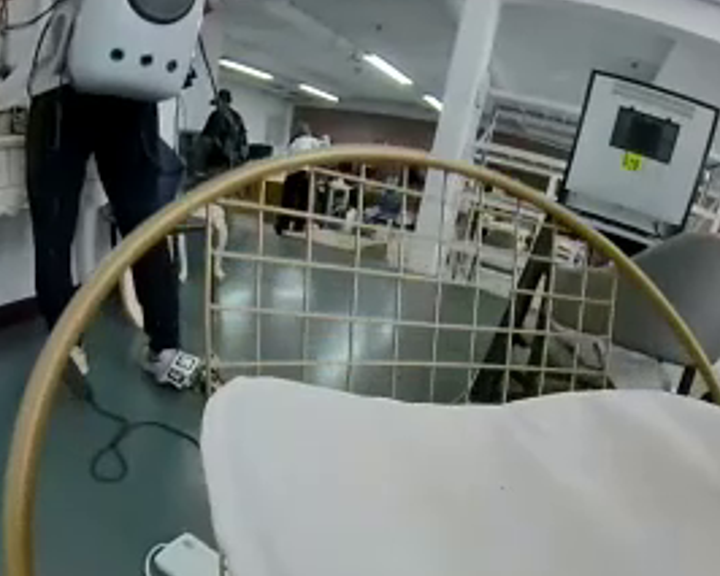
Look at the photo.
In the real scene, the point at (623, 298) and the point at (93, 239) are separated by 1.9 m, point to point.
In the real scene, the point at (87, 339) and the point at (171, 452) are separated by 0.8 m, point to point.
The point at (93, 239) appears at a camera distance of 1.7 m.
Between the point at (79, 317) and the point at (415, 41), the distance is 5.0 m.
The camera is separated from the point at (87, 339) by 1.4 m.
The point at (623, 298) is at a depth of 0.7 m.
